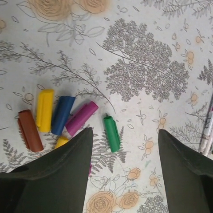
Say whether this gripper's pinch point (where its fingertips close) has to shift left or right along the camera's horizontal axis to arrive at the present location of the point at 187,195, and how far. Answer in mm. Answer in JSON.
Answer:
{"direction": "right", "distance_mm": 17}

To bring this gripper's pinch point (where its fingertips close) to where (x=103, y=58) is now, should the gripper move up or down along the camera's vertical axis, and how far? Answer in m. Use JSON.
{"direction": "up", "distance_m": 0.072}

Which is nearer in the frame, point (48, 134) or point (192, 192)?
point (192, 192)

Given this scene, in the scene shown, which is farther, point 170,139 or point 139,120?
point 139,120

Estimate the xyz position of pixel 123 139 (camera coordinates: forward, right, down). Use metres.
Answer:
(0.235, 0.021, 0.040)

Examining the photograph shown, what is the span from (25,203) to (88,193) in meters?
0.19

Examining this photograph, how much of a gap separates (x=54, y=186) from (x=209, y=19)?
0.905 feet

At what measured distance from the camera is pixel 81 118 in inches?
7.94

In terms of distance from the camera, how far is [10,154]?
196 mm

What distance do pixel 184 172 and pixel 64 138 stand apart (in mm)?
149

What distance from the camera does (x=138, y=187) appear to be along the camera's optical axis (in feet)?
0.85

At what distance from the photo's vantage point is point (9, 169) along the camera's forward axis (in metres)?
0.20

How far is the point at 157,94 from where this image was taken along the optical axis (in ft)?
0.78

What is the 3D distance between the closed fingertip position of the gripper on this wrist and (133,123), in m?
0.09

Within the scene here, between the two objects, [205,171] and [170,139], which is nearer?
[205,171]

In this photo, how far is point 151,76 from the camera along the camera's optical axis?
9.07 inches

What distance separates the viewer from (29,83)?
0.619 ft

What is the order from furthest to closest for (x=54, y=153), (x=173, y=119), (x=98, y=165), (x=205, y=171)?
(x=173, y=119) → (x=98, y=165) → (x=54, y=153) → (x=205, y=171)

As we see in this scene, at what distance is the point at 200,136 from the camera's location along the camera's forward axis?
0.28 meters

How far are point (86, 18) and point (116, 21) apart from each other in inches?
1.25

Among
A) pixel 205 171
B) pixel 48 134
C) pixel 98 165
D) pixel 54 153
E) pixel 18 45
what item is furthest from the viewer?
pixel 98 165

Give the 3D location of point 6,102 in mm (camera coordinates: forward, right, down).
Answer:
(186, -90, -3)

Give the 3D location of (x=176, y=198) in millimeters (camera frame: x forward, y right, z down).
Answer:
(91, 35, 46)

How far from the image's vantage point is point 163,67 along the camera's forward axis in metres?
0.23

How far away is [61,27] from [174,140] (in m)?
0.15

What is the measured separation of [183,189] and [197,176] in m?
0.02

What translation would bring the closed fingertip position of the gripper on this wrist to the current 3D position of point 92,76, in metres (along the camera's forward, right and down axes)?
(0.058, -0.031, -0.053)
